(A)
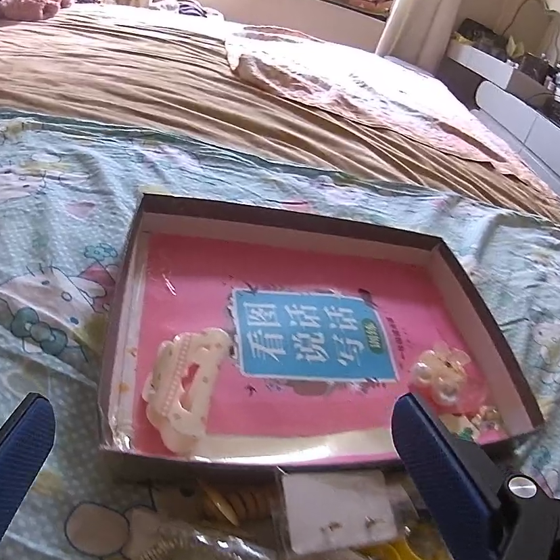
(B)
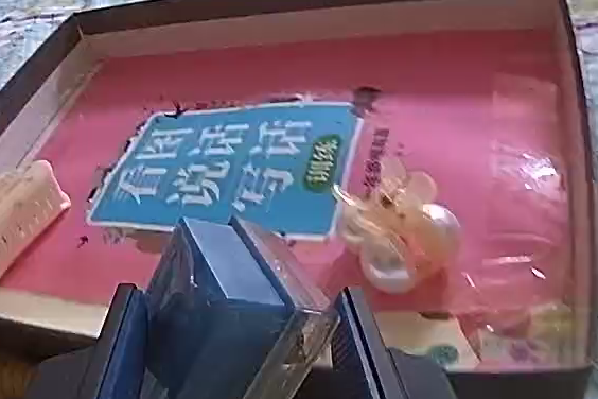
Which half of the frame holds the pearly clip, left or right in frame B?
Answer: Right
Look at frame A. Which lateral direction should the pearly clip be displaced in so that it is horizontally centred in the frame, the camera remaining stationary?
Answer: Right
